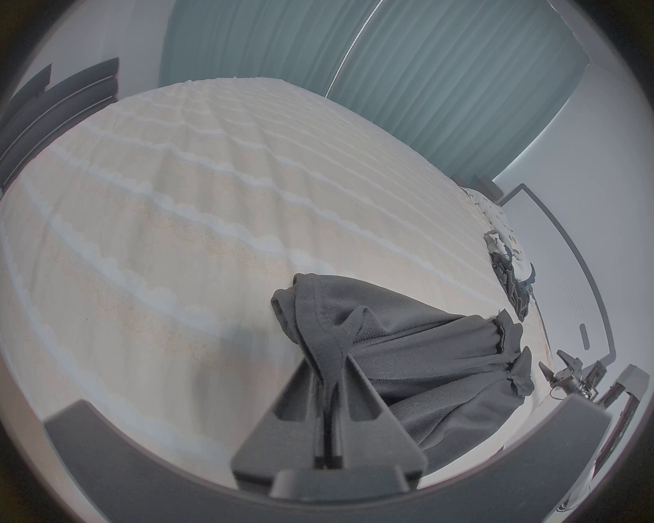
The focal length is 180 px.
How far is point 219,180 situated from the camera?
0.16 m

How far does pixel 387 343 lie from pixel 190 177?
24.7 cm

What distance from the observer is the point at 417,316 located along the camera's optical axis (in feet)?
0.52

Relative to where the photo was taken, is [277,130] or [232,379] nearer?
[232,379]

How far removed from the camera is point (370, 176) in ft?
1.09

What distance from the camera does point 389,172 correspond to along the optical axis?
0.41m

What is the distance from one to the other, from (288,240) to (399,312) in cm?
12.3

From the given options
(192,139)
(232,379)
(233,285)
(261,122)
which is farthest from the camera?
(261,122)

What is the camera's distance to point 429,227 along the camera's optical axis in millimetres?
333

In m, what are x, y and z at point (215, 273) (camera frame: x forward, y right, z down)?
(0.116, -0.081, 0.009)

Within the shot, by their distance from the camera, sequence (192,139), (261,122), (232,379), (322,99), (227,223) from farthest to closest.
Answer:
(322,99)
(261,122)
(192,139)
(227,223)
(232,379)

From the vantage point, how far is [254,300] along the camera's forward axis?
119 millimetres

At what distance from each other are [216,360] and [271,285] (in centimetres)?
6.4

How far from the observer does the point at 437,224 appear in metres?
0.37

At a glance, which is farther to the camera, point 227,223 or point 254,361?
point 227,223

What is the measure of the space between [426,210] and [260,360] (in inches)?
17.44

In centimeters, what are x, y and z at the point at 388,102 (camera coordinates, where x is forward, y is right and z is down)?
(99.7, 46.5, -118.8)

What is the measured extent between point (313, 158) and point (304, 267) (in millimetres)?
214

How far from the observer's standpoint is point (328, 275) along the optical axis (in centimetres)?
15.0

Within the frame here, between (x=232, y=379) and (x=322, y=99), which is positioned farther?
(x=322, y=99)

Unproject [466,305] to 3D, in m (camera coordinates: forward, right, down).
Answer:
(0.250, 0.240, 0.076)

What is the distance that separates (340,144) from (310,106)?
34.5 cm

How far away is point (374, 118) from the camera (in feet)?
3.66
